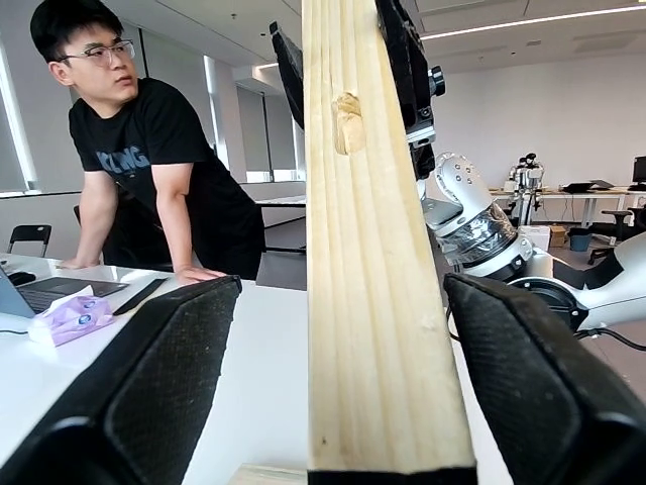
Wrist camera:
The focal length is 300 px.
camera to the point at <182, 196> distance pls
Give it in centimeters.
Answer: It's 95.2 cm away.
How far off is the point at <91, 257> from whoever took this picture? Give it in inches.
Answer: Close to 42.6 in.
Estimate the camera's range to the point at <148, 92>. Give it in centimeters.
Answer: Its depth is about 91.0 cm.
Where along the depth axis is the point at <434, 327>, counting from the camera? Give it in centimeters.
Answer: 7.7 cm from the camera.
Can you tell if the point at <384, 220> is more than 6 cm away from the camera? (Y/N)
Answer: Y
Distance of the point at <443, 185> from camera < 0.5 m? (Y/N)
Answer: Y
